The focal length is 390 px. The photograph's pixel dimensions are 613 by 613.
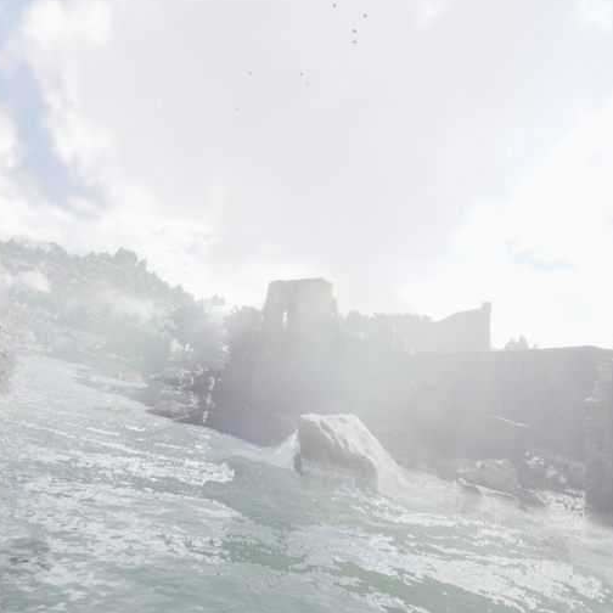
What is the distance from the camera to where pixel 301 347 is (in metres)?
32.7

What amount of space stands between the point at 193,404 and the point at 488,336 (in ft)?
174

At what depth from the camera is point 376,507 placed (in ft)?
48.4

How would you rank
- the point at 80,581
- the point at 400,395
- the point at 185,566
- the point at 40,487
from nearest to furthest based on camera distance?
1. the point at 80,581
2. the point at 185,566
3. the point at 40,487
4. the point at 400,395

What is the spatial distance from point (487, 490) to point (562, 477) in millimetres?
4784

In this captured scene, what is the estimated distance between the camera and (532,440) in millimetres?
28354

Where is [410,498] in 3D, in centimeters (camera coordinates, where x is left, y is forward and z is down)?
(-411, 1596, 772)

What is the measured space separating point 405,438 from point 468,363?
1327cm

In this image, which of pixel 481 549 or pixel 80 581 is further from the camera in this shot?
pixel 481 549

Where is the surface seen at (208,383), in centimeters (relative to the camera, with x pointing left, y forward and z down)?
(1001, 3886, 794)

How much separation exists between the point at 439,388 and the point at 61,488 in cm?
3130

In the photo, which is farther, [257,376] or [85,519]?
[257,376]

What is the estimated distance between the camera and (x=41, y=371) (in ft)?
113

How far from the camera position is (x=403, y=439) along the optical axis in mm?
23381

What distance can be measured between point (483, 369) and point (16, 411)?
31926mm

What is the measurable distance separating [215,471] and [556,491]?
44.9 ft

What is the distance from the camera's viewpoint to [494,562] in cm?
1138

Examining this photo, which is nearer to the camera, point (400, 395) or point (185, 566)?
point (185, 566)

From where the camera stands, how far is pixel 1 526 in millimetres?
7424

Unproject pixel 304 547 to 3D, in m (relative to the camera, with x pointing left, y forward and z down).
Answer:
(0.09, 11.17, 6.92)

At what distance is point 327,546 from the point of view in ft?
37.6

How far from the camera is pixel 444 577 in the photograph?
10.2 meters

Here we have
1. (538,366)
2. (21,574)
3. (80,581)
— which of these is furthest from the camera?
(538,366)
